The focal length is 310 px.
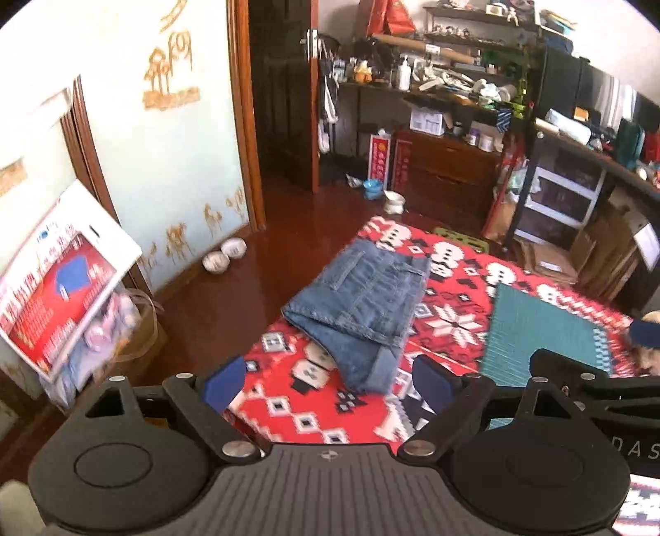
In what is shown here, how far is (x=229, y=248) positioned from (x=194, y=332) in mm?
497

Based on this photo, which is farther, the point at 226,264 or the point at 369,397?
the point at 226,264

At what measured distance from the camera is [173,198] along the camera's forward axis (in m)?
1.115

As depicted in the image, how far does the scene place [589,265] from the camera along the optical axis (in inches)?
49.98

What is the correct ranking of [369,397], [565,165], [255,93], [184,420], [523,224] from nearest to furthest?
[184,420] → [369,397] → [565,165] → [523,224] → [255,93]

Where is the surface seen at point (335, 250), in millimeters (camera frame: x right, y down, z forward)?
(28, -188, 1525)

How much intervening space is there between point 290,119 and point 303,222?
2.559 feet

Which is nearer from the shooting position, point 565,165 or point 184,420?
point 184,420

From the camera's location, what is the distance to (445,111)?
4.601 ft

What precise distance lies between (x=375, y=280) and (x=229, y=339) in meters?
0.782

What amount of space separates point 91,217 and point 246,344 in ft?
2.386

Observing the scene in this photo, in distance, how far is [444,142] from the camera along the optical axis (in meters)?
1.441

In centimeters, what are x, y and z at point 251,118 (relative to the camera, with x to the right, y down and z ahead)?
(-37.0, -78.7, 124.3)

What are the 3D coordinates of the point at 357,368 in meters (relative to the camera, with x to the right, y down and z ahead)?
(0.039, 0.114, 0.420)

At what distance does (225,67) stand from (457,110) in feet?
4.009

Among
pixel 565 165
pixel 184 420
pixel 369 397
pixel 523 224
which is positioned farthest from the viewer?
pixel 523 224

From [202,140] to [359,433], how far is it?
1247 millimetres

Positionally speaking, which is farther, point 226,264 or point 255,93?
point 255,93

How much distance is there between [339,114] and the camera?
1994 mm

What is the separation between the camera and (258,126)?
2.254 meters

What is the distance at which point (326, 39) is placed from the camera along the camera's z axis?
1.548 metres

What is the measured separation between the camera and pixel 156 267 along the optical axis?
3.833 ft

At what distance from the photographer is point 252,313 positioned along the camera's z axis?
1.226 m
